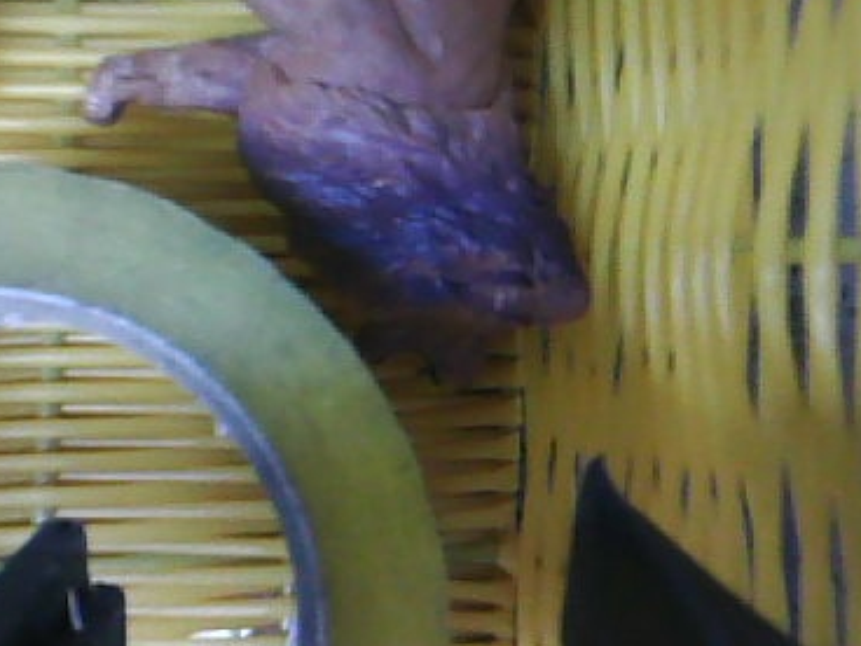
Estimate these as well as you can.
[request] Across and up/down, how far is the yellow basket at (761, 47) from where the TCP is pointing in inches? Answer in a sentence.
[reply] That's 2.0 in to the right and 1.9 in up.
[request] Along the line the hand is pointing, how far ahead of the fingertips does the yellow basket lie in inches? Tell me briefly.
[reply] Roughly 1.7 in ahead of the tips.
